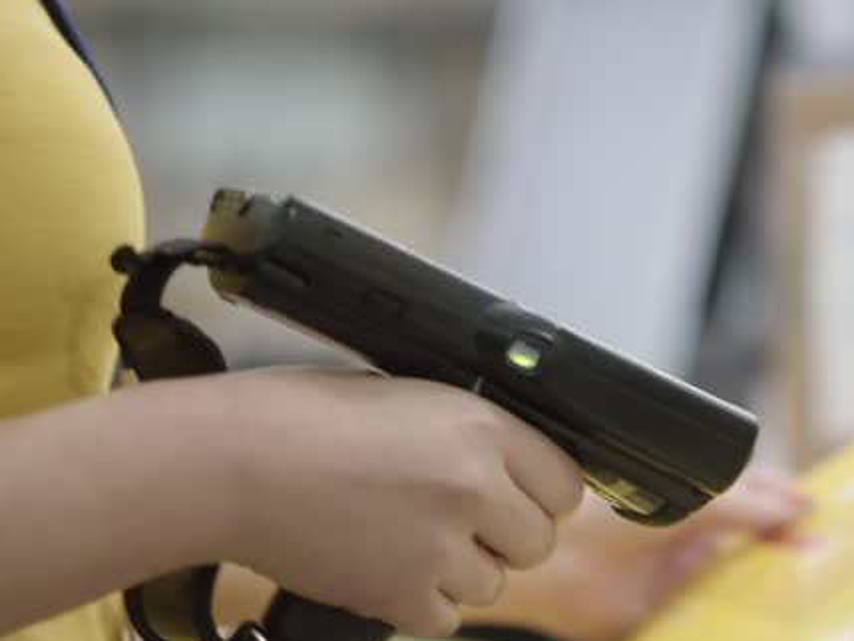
Operator: What's the depth of the handheld barcode scanner seen at [399, 339] in this frame, in inches?
Robot: 30.1
Operator: I'm wondering how far the black hand strap on scanner seen at [192, 590] is from the spot at pixel [128, 542]. I need it in inches.
Robot: 2.4
Operator: If I drew a straight line from the spot at pixel [440, 536] to the handheld barcode scanner seen at [399, 339], how long would it be, in inches?
Robot: 2.5
Operator: Need depth of the black hand strap on scanner seen at [192, 590] from the camera. I need it in inches.
Robot: 31.2
